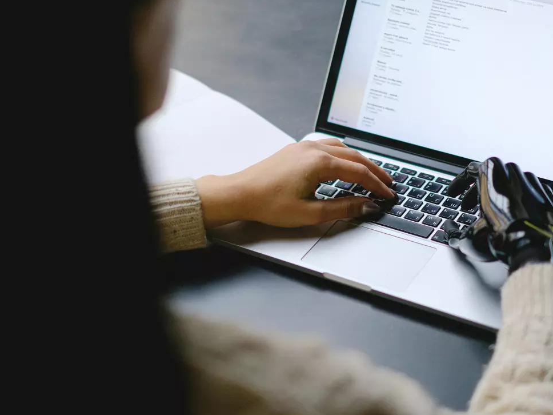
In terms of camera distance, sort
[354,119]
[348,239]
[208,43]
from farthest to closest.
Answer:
1. [208,43]
2. [354,119]
3. [348,239]

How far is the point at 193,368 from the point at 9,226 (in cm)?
14

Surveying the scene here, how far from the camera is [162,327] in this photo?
0.32 metres

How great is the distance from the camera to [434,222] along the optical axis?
2.44ft

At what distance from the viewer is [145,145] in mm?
306

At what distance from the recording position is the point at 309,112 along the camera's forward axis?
3.36 feet

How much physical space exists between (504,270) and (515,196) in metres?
0.09

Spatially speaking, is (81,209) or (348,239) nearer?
(81,209)

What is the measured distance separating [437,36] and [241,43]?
19.9 inches

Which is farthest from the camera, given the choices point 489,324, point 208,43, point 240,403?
point 208,43

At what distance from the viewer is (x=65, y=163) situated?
26 cm

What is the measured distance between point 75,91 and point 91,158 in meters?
0.03

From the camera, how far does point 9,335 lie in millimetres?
290

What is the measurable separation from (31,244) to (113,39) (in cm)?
10

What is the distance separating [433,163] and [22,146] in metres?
0.73

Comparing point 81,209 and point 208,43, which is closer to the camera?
point 81,209

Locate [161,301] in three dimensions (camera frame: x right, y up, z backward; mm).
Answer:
(-62, -51, -320)

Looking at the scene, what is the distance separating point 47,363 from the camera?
30 cm

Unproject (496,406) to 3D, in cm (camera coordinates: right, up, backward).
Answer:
(18, -17, -49)

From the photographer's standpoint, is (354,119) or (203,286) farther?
(354,119)

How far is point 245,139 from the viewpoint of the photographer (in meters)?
0.93

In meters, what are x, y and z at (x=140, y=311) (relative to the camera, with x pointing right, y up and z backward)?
(-0.07, -0.05, -0.31)

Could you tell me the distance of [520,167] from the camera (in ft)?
2.45
